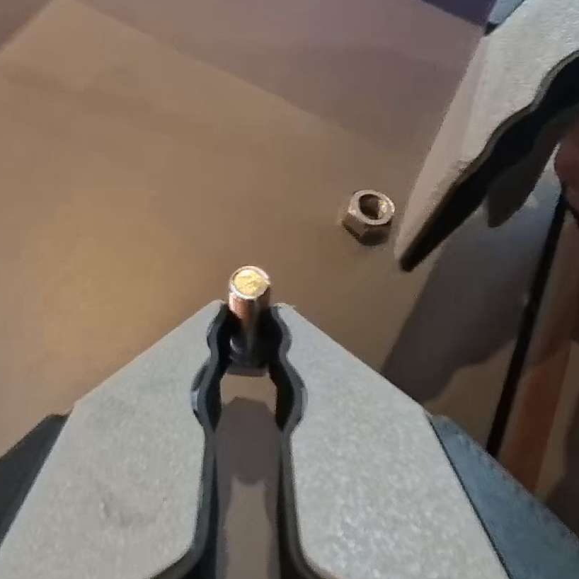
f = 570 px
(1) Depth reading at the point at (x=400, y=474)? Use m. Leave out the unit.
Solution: 0.08
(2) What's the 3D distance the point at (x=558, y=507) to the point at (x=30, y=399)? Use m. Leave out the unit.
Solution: 0.17
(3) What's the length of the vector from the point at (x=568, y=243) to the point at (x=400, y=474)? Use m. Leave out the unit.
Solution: 0.19
